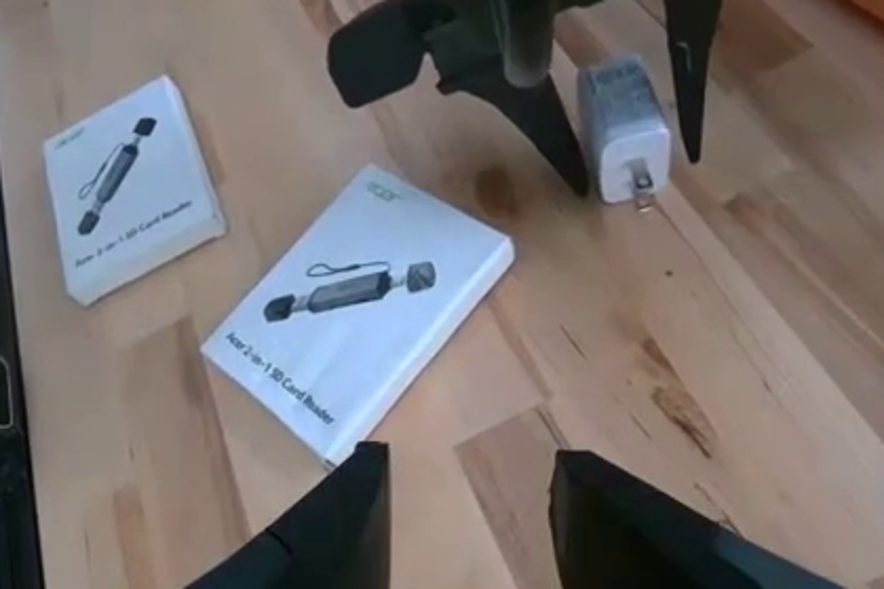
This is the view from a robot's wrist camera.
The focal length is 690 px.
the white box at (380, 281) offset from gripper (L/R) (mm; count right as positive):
-26
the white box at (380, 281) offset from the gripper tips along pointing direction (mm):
186
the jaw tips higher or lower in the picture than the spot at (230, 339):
lower
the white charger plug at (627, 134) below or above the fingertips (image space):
above
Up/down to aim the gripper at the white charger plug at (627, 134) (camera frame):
up
